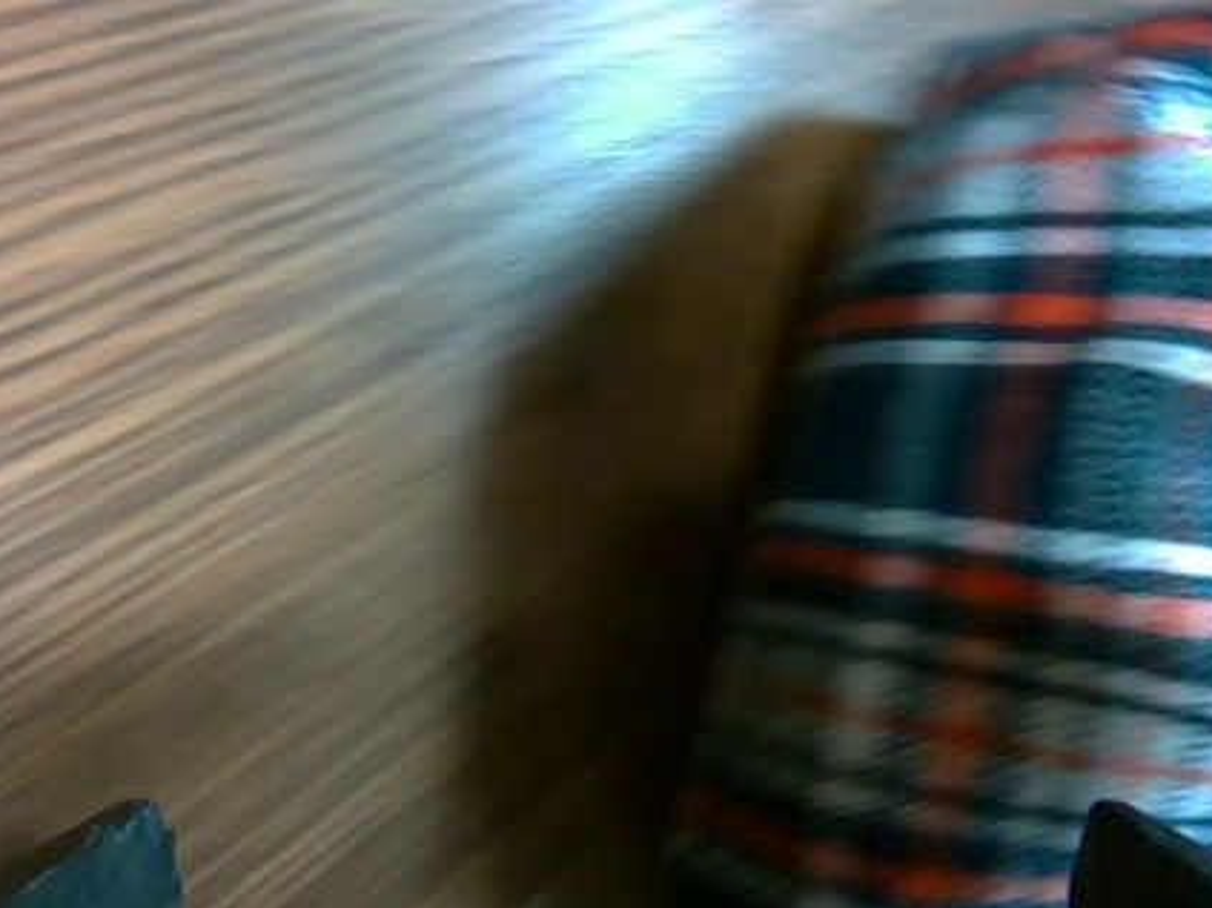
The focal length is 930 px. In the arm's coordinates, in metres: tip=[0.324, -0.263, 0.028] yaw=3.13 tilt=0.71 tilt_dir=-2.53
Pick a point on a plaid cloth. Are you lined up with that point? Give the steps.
Plaid cloth: at (1141, 582)
Going straight down, the gripper lands at: (461, 745)
Offset right in the picture ≈ 0.056 m
Offset up in the picture ≈ 0.026 m
Picture right, in the arm's axes = (cos(yaw), sin(yaw)) = (cos(3.13), sin(3.13)) = (-1.000, 0.012)
Picture up, in the arm's axes = (-sin(yaw), cos(yaw)) = (-0.012, -1.000)
Move = offset right × picture right + offset up × picture up = 0.056 × (-1.000, 0.012) + 0.026 × (-0.012, -1.000) = (-0.056, -0.025) m
Target = tip + move = (0.324, -0.263) + (-0.056, -0.025) = (0.268, -0.288) m
Distance to move = √((-0.056)² + (-0.025)²) = 0.061 m
Lined up (within 0.02 m)? 0.061 ≥ 0.02, so no
